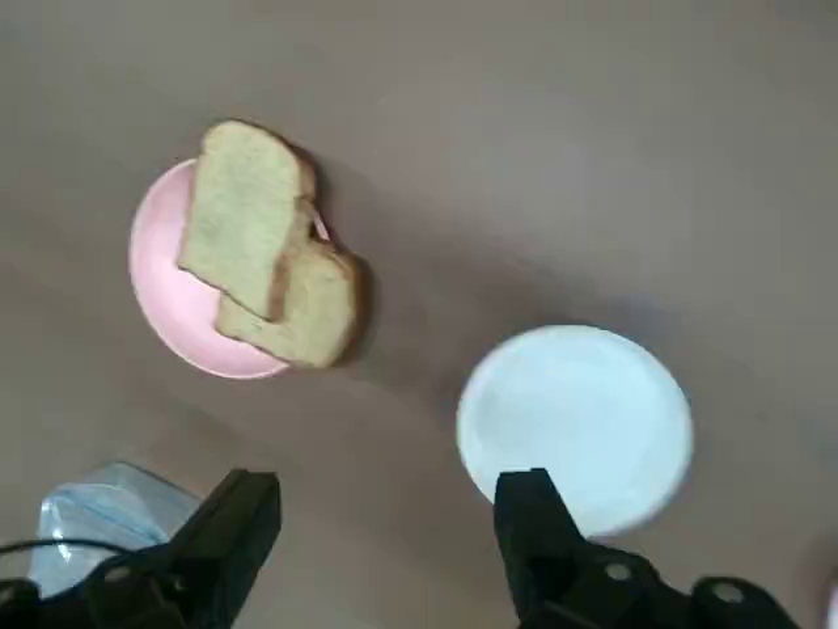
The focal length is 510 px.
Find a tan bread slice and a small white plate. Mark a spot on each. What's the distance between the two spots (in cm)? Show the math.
Tan bread slice: at (249, 223), depth ≈ 40.9 cm
Small white plate: at (571, 400), depth ≈ 42.8 cm
Offset in the image plane ≈ 30.4 cm
Depth offset = 42.8 − 40.9 = 1.9 cm
Straight-line distance = √(offset in the image plane² + depth offset²) = √(30.4² + 1.9²) = 30.5 cm
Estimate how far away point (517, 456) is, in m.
0.445
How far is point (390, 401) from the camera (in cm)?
46.9
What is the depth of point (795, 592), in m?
0.425
